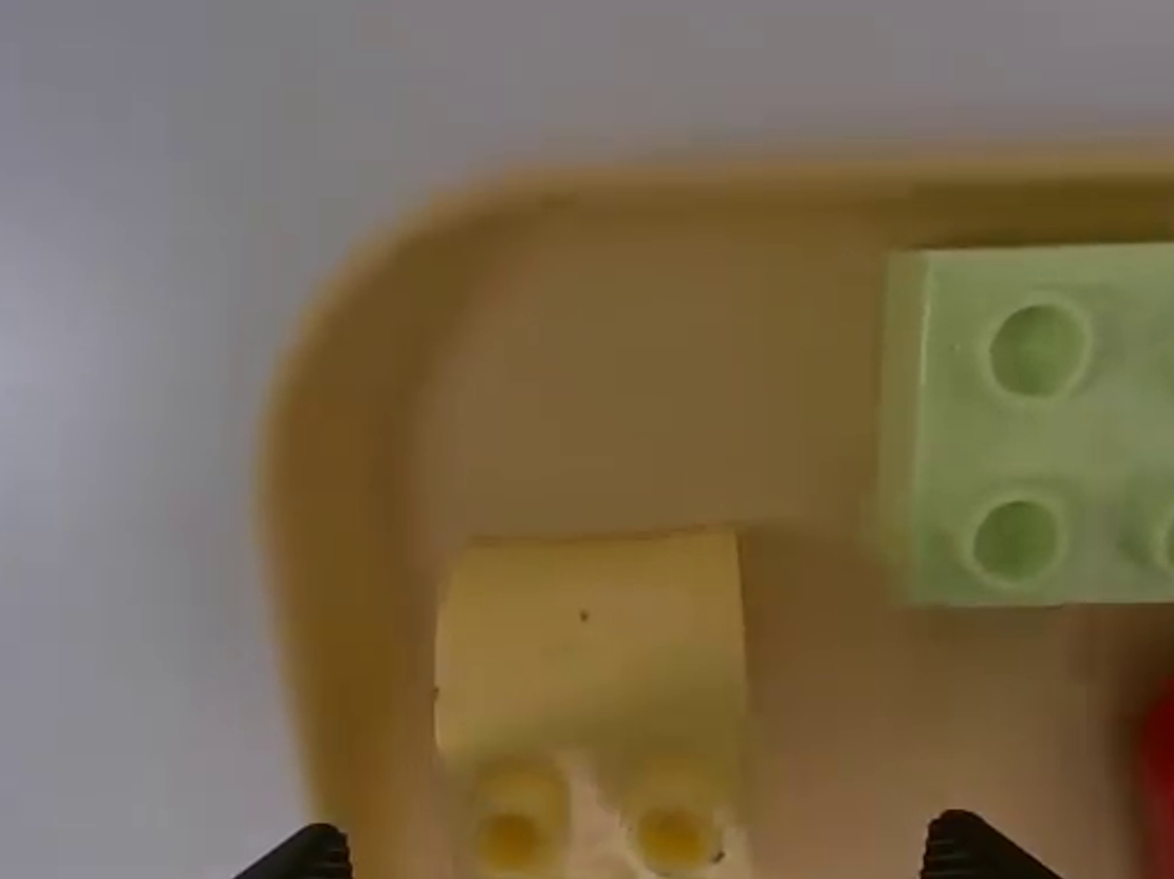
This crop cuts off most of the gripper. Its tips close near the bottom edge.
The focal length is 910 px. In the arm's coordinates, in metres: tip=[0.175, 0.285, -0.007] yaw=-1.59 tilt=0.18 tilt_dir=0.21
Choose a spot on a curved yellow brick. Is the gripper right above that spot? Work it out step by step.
Curved yellow brick: pixel (590, 645)
Spot straight below the gripper: (639, 868)
Gap right in the image ≈ -0.004 m
Gap up in the image ≈ 0.024 m
Image right, in the arm's axes = (cos(yaw), sin(yaw)) = (cos(-1.59), sin(-1.59)) = (-0.019, -1.000)
Image up, in the arm's axes = (-sin(yaw), cos(yaw)) = (1.000, -0.019)
Move = gap right × image right + gap up × image up = -0.004 × (-0.019, -1.000) + 0.024 × (1.000, -0.019) = (0.024, 0.004) m
New position = tip + move = (0.175, 0.285) + (0.024, 0.004) = (0.199, 0.289) m
Length of the move = √(0.024² + 0.004²) = 0.024 m
Lined up (within 0.02 m)? 0.024 ≥ 0.02, so no
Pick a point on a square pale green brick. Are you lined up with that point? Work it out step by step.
Square pale green brick: pixel (1110, 427)
Spot straight below the gripper: (639, 868)
Gap right in the image ≈ 0.041 m
Gap up in the image ≈ 0.047 m
Image right, in the arm's axes = (cos(yaw), sin(yaw)) = (cos(-1.59), sin(-1.59)) = (-0.019, -1.000)
Image up, in the arm's axes = (-sin(yaw), cos(yaw)) = (1.000, -0.019)
Move = gap right × image right + gap up × image up = 0.041 × (-0.019, -1.000) + 0.047 × (1.000, -0.019) = (0.046, -0.042) m
New position = tip + move = (0.175, 0.285) + (0.046, -0.042) = (0.221, 0.243) m
Length of the move = √(0.046² + (-0.042)²) = 0.062 m
Lined up (within 0.02 m)? 0.062 ≥ 0.02, so no
